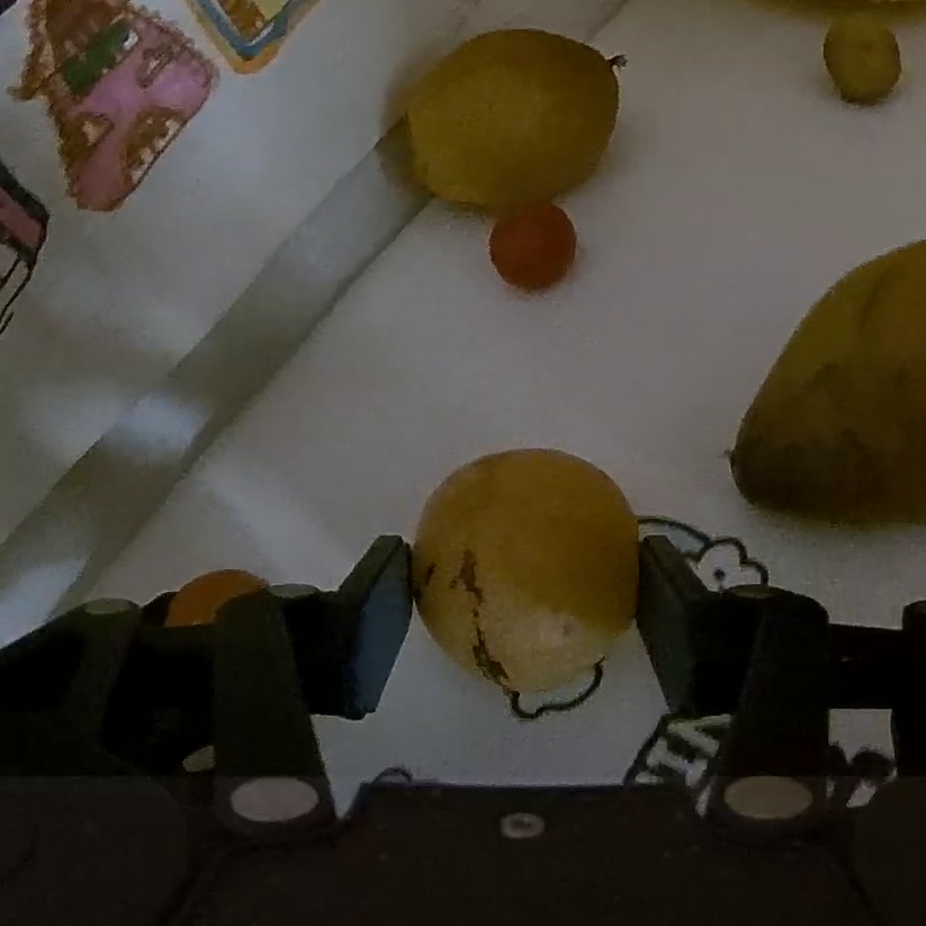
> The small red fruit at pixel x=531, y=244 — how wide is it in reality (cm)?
2.5 cm
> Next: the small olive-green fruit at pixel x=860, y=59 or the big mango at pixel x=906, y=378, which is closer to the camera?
The big mango
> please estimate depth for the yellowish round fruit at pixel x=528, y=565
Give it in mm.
126 mm
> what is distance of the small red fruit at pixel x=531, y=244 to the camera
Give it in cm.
23.0 cm
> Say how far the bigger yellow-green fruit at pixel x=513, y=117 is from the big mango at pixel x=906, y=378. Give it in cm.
14.4 cm
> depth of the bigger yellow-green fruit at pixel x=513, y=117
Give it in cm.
23.6 cm
